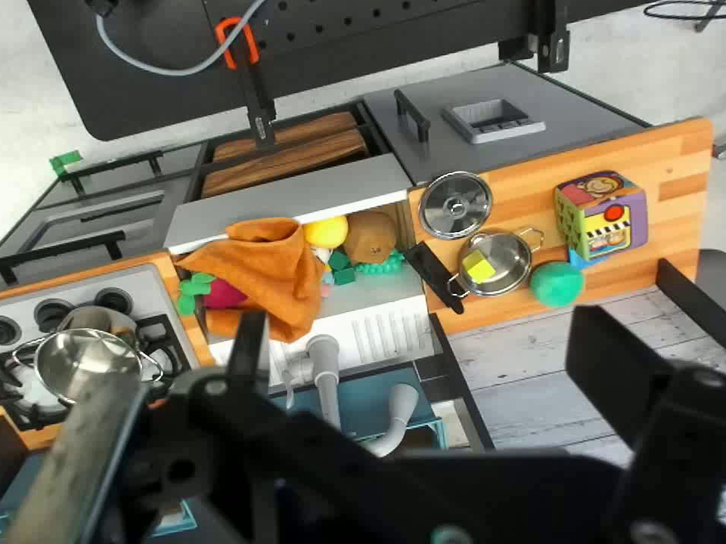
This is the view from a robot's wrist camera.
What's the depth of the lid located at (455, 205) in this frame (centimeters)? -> Estimated at 74.7 centimeters.
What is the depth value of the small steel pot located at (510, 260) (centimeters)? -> Looks like 80.7 centimeters.
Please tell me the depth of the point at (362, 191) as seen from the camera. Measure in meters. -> It's 0.767 meters away.
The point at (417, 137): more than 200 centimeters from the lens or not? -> No
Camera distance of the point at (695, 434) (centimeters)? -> About 9.0 centimeters from the camera.
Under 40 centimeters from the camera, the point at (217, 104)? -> No
